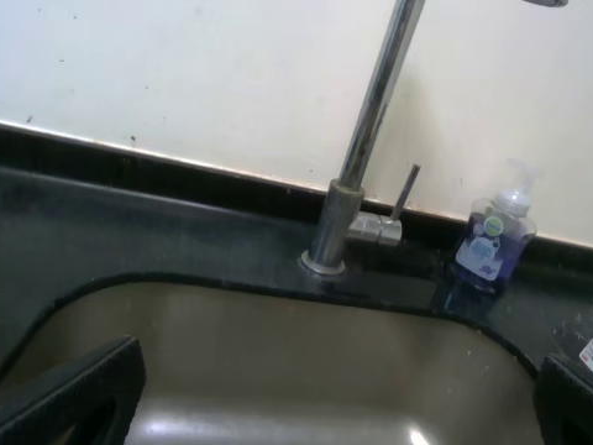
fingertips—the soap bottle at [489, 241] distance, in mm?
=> The soap bottle at [489, 241] is located 417 mm from the end effector's fingertips.
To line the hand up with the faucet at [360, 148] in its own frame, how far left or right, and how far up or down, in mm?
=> The in-plane displacement from the gripper axis to the faucet at [360, 148] amounts to 13 mm to the right and 42 mm down.
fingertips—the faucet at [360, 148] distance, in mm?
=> The faucet at [360, 148] is located 299 mm from the end effector's fingertips.
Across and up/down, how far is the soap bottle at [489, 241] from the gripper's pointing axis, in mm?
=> To line the gripper up with the soap bottle at [489, 241] in its own frame, it should move 170 mm to the right and 168 mm down.
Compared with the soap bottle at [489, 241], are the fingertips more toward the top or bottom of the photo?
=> The fingertips are closer to the bottom edge than the soap bottle at [489, 241].
